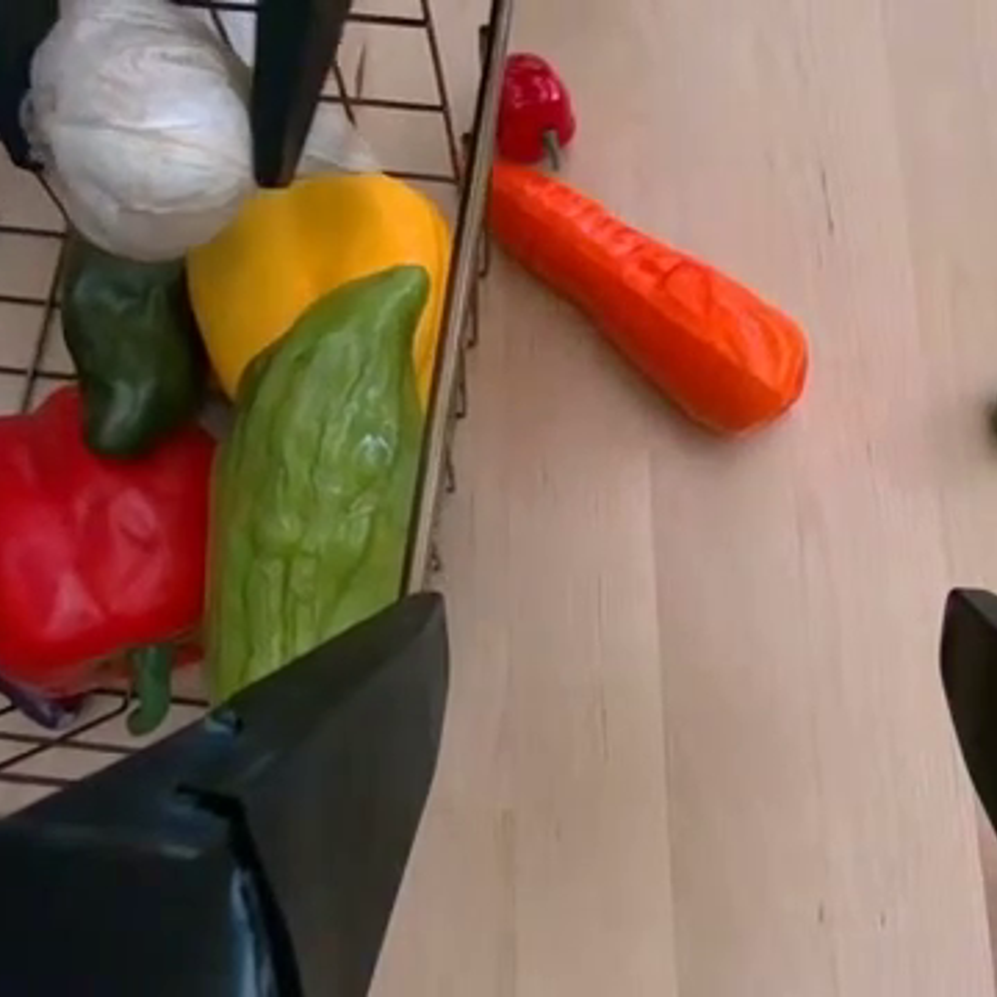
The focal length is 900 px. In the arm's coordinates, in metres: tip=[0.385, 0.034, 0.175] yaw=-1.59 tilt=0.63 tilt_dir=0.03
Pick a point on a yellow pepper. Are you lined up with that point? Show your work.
Yellow pepper: pixel (317, 264)
Where the gripper would land if lowered vertically: (649, 711)
Error right in the picture ≈ -0.089 m
Error up in the picture ≈ 0.112 m
Picture right, in the arm's axes = (cos(yaw), sin(yaw)) = (cos(-1.59), sin(-1.59)) = (-0.019, -1.000)
Picture up, in the arm's axes = (-sin(yaw), cos(yaw)) = (1.000, -0.019)
Move = error right × picture right + error up × picture up = -0.089 × (-0.019, -1.000) + 0.112 × (1.000, -0.019) = (0.114, 0.087) m
New position = tip + move = (0.385, 0.034) + (0.114, 0.087) = (0.499, 0.121) m
Distance to move = √(0.114² + 0.087²) = 0.143 m
Lined up (within 0.02 m)? 0.143 ≥ 0.02, so no
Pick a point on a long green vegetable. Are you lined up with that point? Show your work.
Long green vegetable: pixel (317, 474)
Where the gripper would land if lowered vertically: (649, 711)
Error right in the picture ≈ -0.079 m
Error up in the picture ≈ 0.049 m
Picture right, in the arm's axes = (cos(yaw), sin(yaw)) = (cos(-1.59), sin(-1.59)) = (-0.019, -1.000)
Picture up, in the arm's axes = (-sin(yaw), cos(yaw)) = (1.000, -0.019)
Move = error right × picture right + error up × picture up = -0.079 × (-0.019, -1.000) + 0.049 × (1.000, -0.019) = (0.051, 0.078) m
New position = tip + move = (0.385, 0.034) + (0.051, 0.078) = (0.436, 0.112) m
Distance to move = √(0.051² + 0.078²) = 0.093 m
Lined up (within 0.02 m)? 0.093 ≥ 0.02, so no
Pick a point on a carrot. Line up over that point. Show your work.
Carrot: pixel (646, 292)
Where the gripper would land if lowered vertically: (649, 711)
Error right in the picture ≈ 0.000 m
Error up in the picture ≈ 0.126 m
Picture right, in the arm's axes = (cos(yaw), sin(yaw)) = (cos(-1.59), sin(-1.59)) = (-0.019, -1.000)
Picture up, in the arm's axes = (-sin(yaw), cos(yaw)) = (1.000, -0.019)
Move = error right × picture right + error up × picture up = 0.000 × (-0.019, -1.000) + 0.126 × (1.000, -0.019) = (0.126, -0.002) m
New position = tip + move = (0.385, 0.034) + (0.126, -0.002) = (0.511, 0.032) m
Distance to move = √(0.126² + (-0.002)²) = 0.126 m
Lined up to begin with (within 0.02 m)? 0.126 ≥ 0.02, so no
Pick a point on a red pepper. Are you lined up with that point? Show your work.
Red pepper: pixel (67, 541)
Where the gripper would land if lowered vertically: (649, 711)
Error right in the picture ≈ -0.146 m
Error up in the picture ≈ 0.037 m
Picture right, in the arm's axes = (cos(yaw), sin(yaw)) = (cos(-1.59), sin(-1.59)) = (-0.019, -1.000)
Picture up, in the arm's axes = (-sin(yaw), cos(yaw)) = (1.000, -0.019)
Move = error right × picture right + error up × picture up = -0.146 × (-0.019, -1.000) + 0.037 × (1.000, -0.019) = (0.040, 0.145) m
New position = tip + move = (0.385, 0.034) + (0.040, 0.145) = (0.425, 0.179) m
Distance to move = √(0.040² + 0.145²) = 0.150 m
Lined up (within 0.02 m)? 0.150 ≥ 0.02, so no
